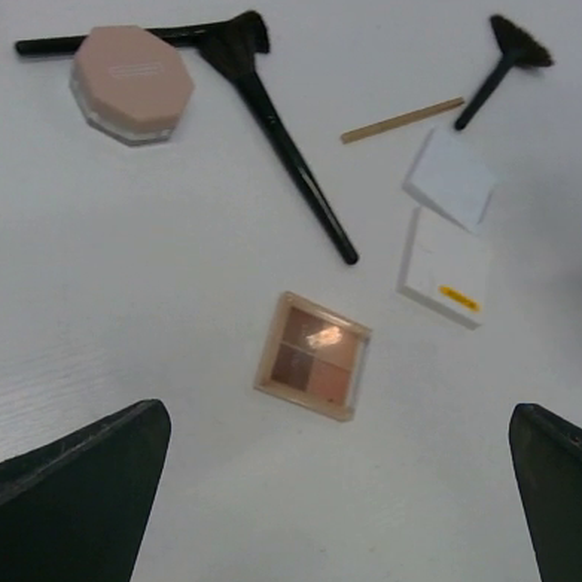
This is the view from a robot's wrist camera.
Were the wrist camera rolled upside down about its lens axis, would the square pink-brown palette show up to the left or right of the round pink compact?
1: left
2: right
1
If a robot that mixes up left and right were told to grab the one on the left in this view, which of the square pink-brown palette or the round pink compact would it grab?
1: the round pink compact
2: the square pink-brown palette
2
